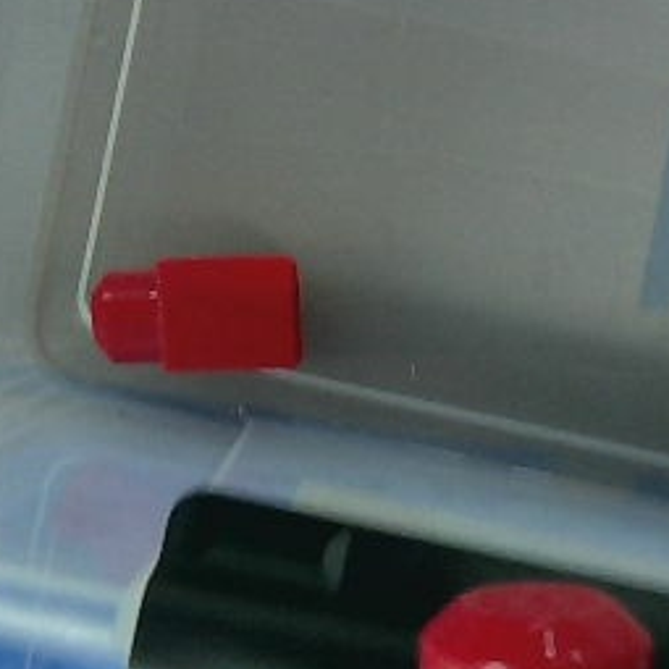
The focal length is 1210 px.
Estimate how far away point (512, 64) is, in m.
0.359
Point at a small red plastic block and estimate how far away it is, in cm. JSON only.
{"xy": [219, 313], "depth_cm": 33.0}
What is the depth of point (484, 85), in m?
0.359
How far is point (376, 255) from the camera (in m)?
0.363
